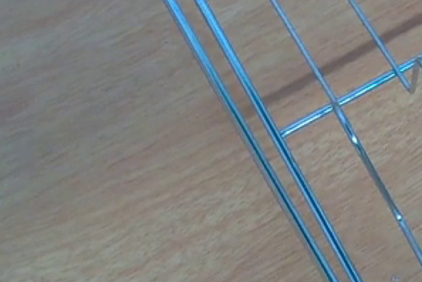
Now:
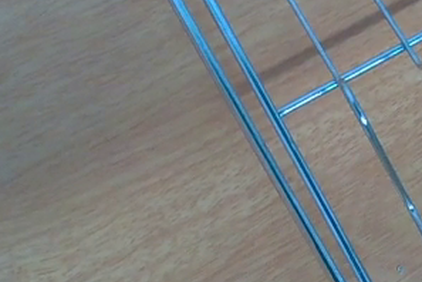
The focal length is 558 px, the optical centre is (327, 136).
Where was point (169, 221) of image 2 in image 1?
[180, 234]
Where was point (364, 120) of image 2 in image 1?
[355, 140]
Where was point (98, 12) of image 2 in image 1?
[115, 42]
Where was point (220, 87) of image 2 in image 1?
[227, 110]
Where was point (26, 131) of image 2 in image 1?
[48, 152]
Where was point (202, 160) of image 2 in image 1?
[210, 178]
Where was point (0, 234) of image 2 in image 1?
[24, 247]
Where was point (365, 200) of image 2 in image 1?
[362, 214]
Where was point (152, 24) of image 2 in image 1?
[165, 53]
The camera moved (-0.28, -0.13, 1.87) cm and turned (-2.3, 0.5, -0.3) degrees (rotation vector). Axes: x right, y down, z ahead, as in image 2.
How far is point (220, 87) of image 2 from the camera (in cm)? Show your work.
Match in image 1: (227, 110)
Lens distortion: small
With the camera's turn undone = (227, 110) rotated by (2.3, -0.5, 0.3) degrees = (222, 87)
Shift in x = 222 − 220 = 2 px, too small to triangulate
Estimated depth ≈ 22.9 cm
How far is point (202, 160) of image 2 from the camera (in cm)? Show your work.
Match in image 1: (210, 178)
Lens distortion: small
With the camera's turn undone = (210, 178) rotated by (2.3, -0.5, 0.3) degrees = (205, 155)
Shift in y = 155 − 160 = -5 px, too small to triangulate
Estimated depth ≈ 22.7 cm
